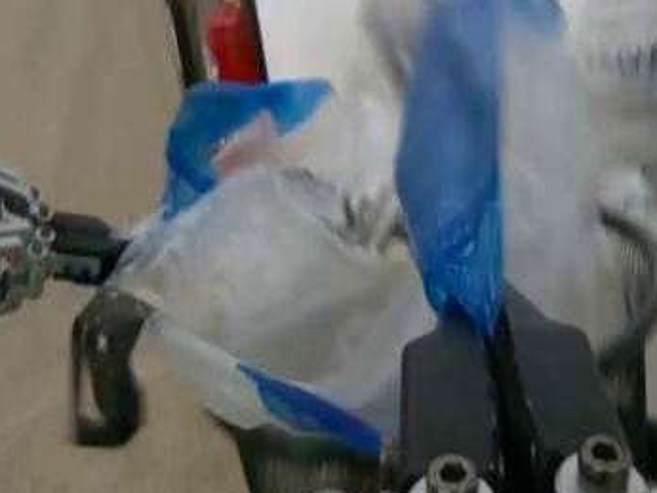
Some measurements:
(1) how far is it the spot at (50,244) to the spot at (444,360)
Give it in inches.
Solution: approximately 12.6 in
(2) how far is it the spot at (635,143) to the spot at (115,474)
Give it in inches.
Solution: approximately 27.4 in
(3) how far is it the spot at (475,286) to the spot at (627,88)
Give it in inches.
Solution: approximately 14.9 in
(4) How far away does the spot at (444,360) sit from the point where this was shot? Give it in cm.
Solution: approximately 11.5 cm
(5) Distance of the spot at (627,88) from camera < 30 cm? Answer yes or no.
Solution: no
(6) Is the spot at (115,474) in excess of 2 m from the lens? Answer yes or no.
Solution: no
